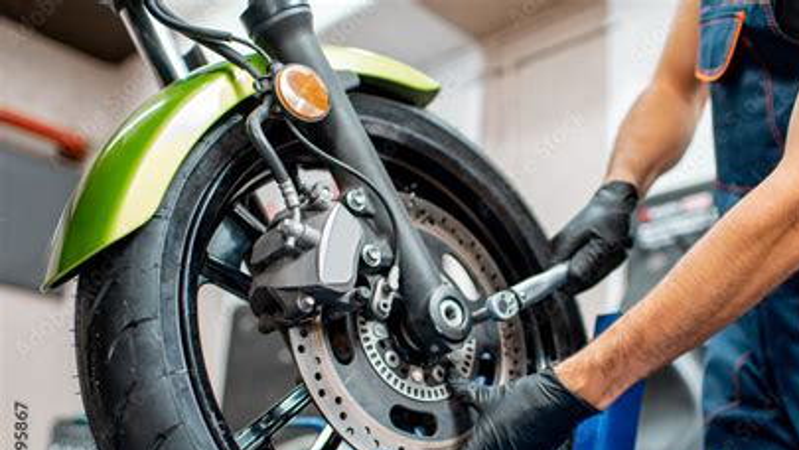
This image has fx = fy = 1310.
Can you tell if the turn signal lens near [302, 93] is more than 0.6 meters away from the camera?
yes
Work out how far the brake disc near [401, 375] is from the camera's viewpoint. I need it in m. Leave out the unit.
1.279
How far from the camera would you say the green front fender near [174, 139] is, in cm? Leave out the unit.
116.5
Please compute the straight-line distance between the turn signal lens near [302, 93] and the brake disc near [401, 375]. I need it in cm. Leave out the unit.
28.7
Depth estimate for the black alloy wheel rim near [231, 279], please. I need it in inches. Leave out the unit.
49.8
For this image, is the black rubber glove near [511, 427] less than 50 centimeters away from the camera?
no
